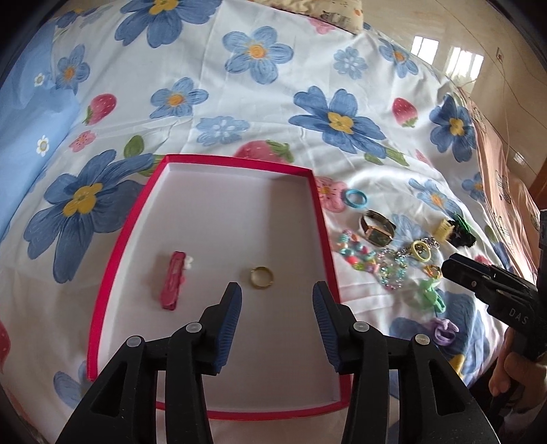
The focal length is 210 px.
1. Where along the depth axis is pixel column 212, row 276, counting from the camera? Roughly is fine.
20 cm
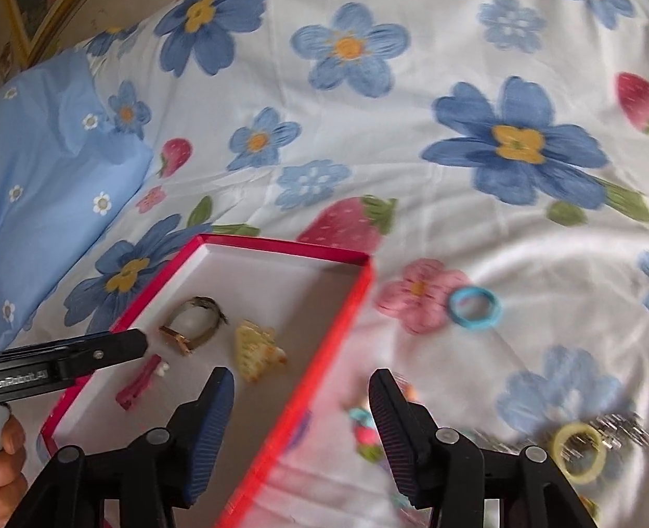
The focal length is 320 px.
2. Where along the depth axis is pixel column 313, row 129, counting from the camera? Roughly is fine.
51 cm
